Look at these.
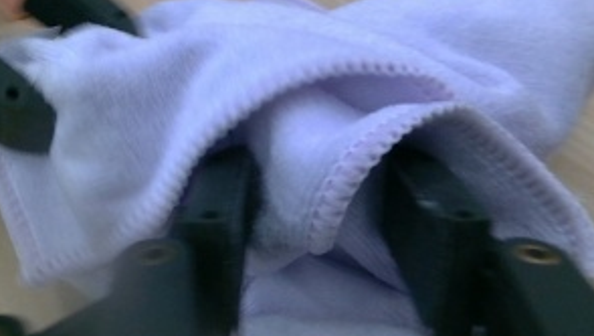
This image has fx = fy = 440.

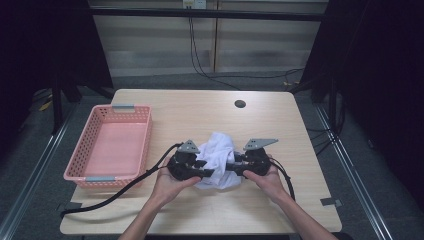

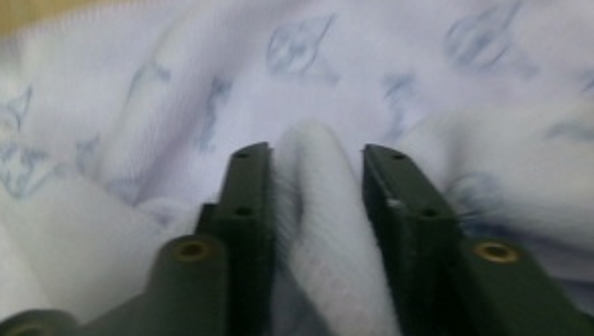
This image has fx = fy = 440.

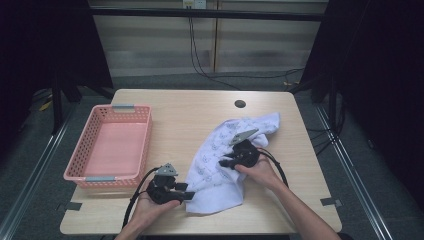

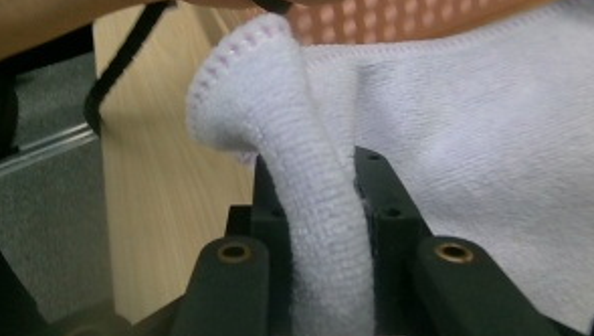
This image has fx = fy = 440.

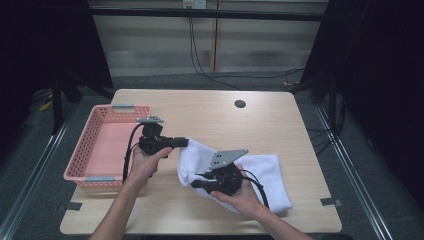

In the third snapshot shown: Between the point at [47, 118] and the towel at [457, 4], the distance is 15.1 cm.
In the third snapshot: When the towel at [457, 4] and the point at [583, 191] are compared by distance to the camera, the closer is the point at [583, 191].
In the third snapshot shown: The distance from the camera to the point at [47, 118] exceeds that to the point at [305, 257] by 6.6 cm.
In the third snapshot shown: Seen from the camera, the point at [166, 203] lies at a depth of 12.6 cm.
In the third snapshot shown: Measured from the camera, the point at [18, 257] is 11.5 cm away.
